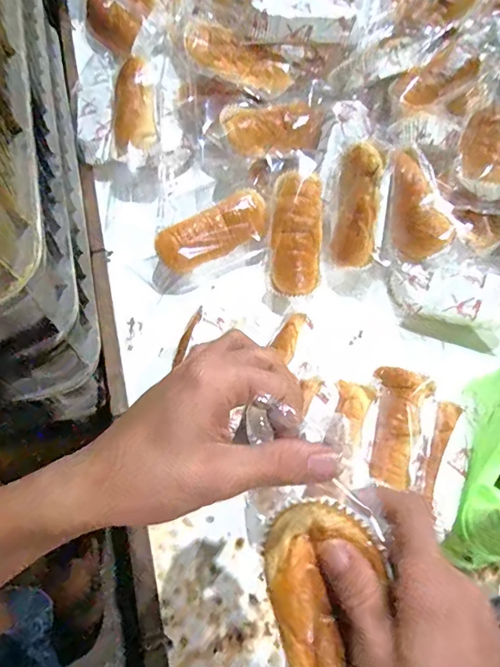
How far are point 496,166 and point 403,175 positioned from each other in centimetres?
11.5

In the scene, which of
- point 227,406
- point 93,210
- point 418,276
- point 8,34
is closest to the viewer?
point 227,406

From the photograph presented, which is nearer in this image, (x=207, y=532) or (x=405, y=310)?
(x=207, y=532)

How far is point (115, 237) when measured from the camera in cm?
58.1

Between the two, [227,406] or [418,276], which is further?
[418,276]

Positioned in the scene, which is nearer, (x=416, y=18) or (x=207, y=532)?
(x=207, y=532)

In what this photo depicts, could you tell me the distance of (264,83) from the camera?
0.582m

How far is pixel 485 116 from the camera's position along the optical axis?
58.1 cm

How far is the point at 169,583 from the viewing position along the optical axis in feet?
1.371

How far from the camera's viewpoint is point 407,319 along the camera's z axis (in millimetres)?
543

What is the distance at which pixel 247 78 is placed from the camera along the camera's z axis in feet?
1.890

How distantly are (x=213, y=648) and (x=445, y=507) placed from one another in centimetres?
24.0

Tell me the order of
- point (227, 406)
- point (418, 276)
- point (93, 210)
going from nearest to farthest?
point (227, 406) → point (418, 276) → point (93, 210)

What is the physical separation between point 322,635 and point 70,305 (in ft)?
1.012

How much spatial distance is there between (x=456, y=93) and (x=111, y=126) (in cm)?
45.9

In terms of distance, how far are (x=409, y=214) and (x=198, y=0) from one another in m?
0.516

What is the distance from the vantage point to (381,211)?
20.55 inches

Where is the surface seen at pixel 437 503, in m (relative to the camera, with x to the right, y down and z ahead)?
(0.167, 0.151, 0.404)

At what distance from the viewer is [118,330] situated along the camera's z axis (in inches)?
20.51

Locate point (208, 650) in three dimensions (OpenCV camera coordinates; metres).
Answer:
(-0.036, 0.278, 0.399)

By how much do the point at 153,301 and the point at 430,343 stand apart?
0.336 m

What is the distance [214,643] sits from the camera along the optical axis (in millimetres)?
401

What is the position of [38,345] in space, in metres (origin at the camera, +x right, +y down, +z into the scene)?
(-0.177, 0.010, 0.380)
